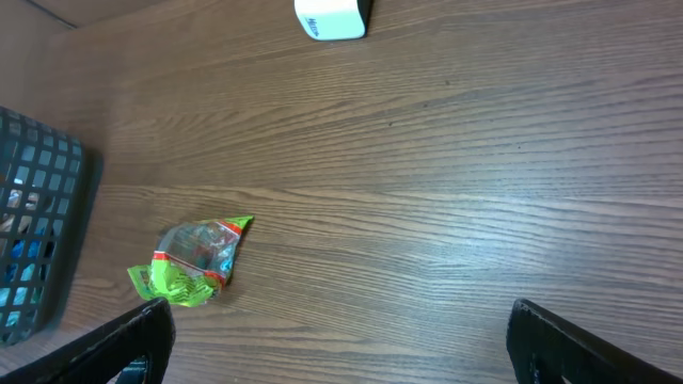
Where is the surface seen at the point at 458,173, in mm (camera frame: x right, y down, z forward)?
(129, -18, 372)

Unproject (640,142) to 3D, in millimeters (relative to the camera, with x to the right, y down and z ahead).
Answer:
(275, -43, 311)

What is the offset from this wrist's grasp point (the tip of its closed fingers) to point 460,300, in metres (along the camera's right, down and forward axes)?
(0.122, 0.075, 0.249)

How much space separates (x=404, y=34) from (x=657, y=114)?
0.273 meters

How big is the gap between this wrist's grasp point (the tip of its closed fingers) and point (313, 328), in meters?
0.334

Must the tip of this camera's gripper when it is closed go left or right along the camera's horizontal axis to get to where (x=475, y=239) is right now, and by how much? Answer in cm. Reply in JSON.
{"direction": "right", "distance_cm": 13.9}

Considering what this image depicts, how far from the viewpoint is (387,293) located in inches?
14.76

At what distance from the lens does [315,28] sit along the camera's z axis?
46.3cm

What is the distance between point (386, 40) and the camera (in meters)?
0.447

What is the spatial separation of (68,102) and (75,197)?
0.940 feet

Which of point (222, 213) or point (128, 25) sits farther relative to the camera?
point (128, 25)

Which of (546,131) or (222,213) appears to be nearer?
(546,131)

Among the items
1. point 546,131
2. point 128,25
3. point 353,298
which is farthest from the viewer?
point 128,25

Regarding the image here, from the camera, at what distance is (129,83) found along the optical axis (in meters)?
0.668

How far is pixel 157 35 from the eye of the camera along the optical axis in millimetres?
666

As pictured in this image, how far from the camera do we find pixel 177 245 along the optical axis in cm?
46.3

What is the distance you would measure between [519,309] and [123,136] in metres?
0.720

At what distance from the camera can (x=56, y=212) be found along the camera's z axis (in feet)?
1.865

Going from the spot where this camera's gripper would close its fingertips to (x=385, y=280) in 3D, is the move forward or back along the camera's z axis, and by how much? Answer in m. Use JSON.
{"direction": "forward", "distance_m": 0.285}

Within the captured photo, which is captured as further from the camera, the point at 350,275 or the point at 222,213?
the point at 222,213

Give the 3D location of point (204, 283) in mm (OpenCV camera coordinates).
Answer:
(-172, 120, 443)

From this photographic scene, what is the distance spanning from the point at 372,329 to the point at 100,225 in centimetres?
52.3

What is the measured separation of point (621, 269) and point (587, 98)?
16.3 centimetres

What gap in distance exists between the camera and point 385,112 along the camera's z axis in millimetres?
424

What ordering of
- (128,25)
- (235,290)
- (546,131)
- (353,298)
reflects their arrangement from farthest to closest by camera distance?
(128,25) → (235,290) → (353,298) → (546,131)

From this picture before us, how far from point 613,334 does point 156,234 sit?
58.2 cm

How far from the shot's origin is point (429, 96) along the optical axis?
0.406m
